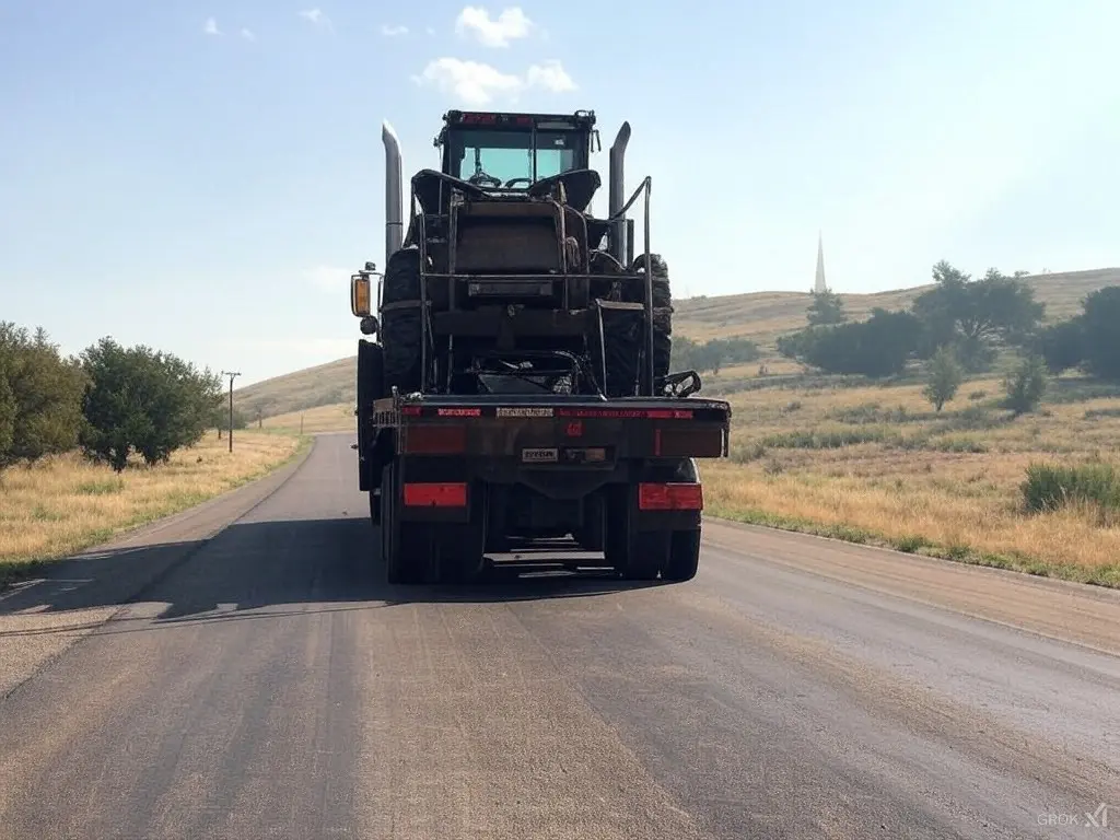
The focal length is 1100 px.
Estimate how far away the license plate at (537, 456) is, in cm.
970.3
